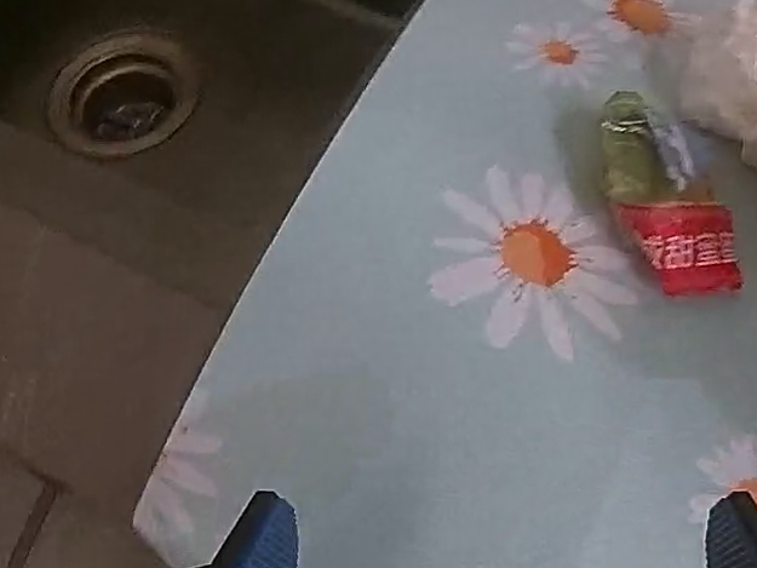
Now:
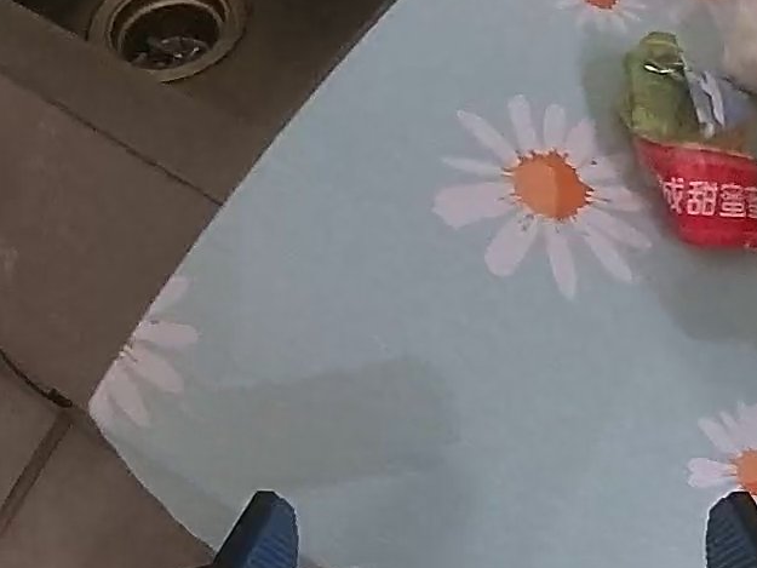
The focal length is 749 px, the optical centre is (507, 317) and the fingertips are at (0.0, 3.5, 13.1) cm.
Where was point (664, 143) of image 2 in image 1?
[641, 204]
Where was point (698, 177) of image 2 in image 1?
[674, 232]
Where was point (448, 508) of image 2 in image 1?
out of view
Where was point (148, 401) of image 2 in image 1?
[187, 506]
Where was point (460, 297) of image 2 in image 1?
[465, 373]
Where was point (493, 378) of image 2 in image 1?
[504, 447]
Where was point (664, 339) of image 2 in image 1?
[657, 389]
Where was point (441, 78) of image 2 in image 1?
[421, 155]
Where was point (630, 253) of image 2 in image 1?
[617, 311]
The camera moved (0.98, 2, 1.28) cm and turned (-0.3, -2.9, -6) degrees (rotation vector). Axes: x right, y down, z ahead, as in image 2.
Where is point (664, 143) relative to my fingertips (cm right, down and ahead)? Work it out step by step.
In image 1: (641, 204)
Lens distortion: small
Without the rotation = (641, 204) rotated by (0.3, 2.9, 6) degrees = (692, 216)
Disparity in y = 216 - 143 = 73 px
Pixels from centre = 216 - 317 = -101 px
Depth = (focal length * move down - pixels from centre * move ahead) / disparity = (749 * 2 - (-101) * 1.28) / 73 = (1498 - (-129.28)) / 73 = 1627.28 / 73 = 22.3 cm
Right of the camera ≈ 4.9 cm
Down from the camera ≈ -5.4 cm
From the fingertips = (right, down, depth) - fingertips = (4.9, -5.4, 22.3) - (0.0, 3.5, 13.1) = (4.9, -8.9, 9.2) cm
Between the fingers? no
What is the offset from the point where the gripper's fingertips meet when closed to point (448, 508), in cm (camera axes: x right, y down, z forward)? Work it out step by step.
In image 1: out of view, so can't triangulate
Depth ≈ 17.9 cm
Right of the camera = (x - centre x) * depth / focal length = (448 - 507) * 17.9 / 749 = -1.4 cm
Down from the camera = (y - centre y) * depth / focal length = (508 - 317) * 17.9 / 749 = 4.6 cm
From the fingertips = (right, down, depth) - fingertips = (-1.4, 4.6, 17.9) - (0.0, 3.5, 13.1) = (-1.4, 1.1, 4.8) cm
Between the fingers? no
